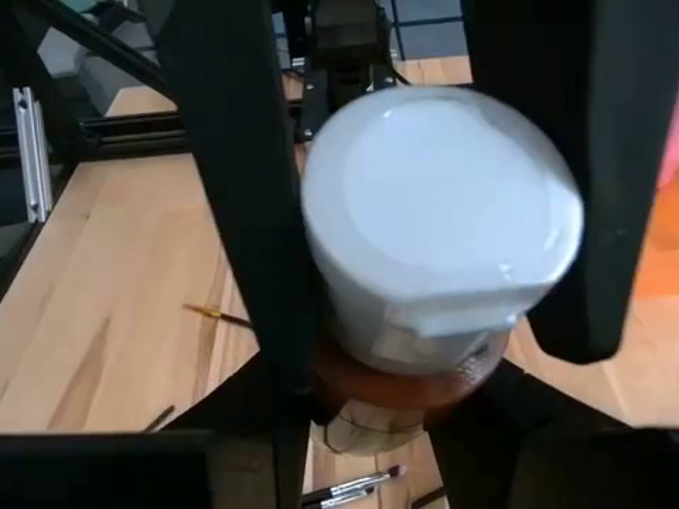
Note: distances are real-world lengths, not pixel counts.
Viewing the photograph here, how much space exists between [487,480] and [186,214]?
1.599ft

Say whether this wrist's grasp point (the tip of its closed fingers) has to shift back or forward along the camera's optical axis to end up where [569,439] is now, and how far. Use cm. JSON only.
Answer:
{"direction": "back", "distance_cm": 5.8}

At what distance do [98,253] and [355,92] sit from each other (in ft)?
1.103

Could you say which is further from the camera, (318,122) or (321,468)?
(318,122)

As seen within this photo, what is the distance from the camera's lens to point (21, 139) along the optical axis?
52.0 centimetres

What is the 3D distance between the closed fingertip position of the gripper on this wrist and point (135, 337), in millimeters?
357

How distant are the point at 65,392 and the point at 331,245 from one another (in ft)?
1.381

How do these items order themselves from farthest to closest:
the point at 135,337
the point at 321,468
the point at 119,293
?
1. the point at 119,293
2. the point at 135,337
3. the point at 321,468

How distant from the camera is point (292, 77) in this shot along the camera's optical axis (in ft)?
2.229

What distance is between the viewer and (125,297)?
1.429 feet

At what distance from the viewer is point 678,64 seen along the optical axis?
0.046 meters

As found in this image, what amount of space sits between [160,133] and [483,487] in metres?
0.613

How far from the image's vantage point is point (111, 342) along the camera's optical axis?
40.4cm

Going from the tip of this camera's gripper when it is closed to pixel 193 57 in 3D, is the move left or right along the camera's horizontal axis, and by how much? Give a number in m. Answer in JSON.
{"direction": "left", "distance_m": 0.021}

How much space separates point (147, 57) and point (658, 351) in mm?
572

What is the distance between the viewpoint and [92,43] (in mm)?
481

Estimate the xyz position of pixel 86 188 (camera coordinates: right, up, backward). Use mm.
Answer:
(-313, 81, -555)

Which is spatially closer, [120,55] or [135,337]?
[135,337]

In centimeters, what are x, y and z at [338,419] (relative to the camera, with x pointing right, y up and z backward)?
(0.0, -2.8, -7.8)

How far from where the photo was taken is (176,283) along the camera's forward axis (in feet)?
1.452

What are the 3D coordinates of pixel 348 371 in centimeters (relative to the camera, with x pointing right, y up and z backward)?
(0.1, -1.6, -6.5)

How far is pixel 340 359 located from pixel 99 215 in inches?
21.09

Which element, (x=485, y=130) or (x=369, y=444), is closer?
(x=485, y=130)

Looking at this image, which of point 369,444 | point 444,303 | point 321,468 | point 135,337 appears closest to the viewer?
point 444,303

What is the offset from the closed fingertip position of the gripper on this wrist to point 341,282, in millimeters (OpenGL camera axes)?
(-7, 16, 66)

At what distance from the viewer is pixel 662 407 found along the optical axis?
0.332 metres

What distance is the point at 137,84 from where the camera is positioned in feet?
2.473
